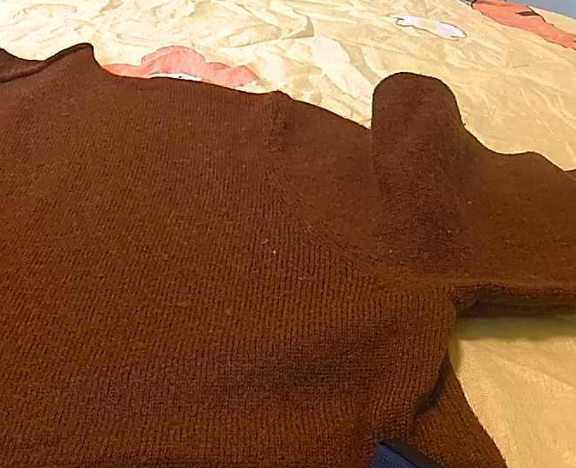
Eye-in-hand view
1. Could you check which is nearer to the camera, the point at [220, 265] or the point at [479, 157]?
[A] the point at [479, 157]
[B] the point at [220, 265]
B
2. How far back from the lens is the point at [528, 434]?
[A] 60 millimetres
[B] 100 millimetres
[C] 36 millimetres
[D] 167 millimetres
D
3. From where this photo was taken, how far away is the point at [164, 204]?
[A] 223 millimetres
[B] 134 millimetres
A
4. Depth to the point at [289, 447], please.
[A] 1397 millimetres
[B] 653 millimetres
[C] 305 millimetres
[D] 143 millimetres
D
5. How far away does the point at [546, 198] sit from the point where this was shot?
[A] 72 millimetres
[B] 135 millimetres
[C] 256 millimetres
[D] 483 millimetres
C
